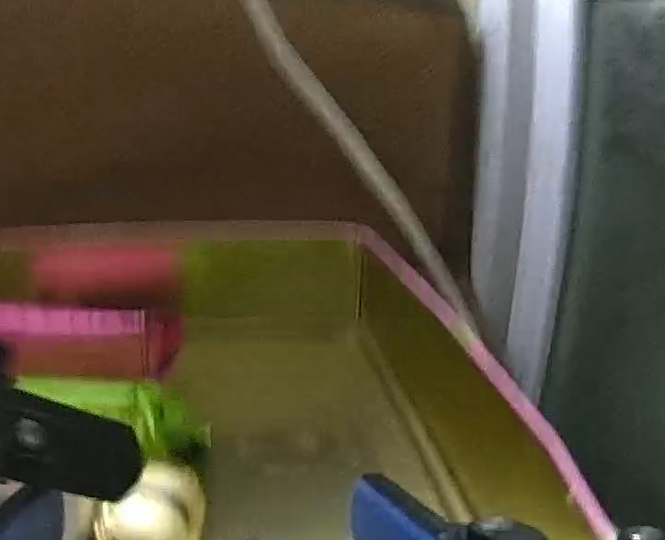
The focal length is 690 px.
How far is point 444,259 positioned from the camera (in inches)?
20.63

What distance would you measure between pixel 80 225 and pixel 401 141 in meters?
0.23

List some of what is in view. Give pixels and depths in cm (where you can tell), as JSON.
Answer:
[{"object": "pink tin box", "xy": [516, 404], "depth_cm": 23.0}, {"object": "white cable", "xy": [292, 64]}, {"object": "brown board", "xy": [200, 92], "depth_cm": 41.5}]

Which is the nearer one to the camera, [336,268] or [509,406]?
[509,406]

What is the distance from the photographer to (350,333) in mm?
405

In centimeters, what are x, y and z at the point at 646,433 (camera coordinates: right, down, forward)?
(19.5, 9.3, 38.1)

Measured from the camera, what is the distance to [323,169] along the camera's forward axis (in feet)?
1.52

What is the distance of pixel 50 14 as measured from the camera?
36.7 cm

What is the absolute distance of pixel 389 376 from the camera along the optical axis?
357 mm

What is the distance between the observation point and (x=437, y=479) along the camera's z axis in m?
0.28

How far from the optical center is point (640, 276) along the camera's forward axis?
386 mm

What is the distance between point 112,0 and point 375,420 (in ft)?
0.94

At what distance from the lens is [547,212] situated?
45.2cm

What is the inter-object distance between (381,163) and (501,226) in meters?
0.10

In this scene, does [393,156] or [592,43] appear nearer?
[592,43]

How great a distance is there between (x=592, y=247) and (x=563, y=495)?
0.27m

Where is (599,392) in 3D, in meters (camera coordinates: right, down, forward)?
(0.178, 0.076, 0.425)

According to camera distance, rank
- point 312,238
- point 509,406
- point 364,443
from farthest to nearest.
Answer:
point 312,238
point 364,443
point 509,406
